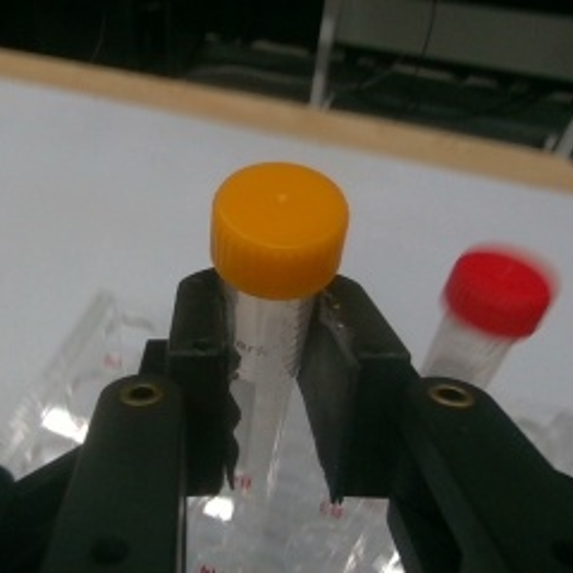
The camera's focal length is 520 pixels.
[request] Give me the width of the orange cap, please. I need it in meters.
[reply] 0.016 m.
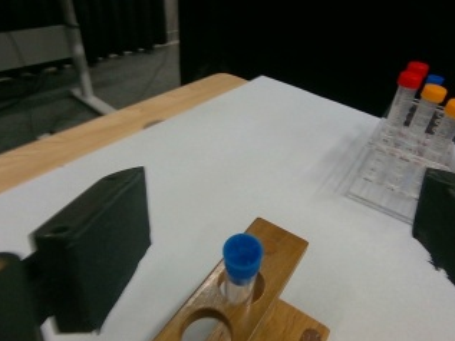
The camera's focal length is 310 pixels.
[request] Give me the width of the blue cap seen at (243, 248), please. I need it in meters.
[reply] 0.015 m.
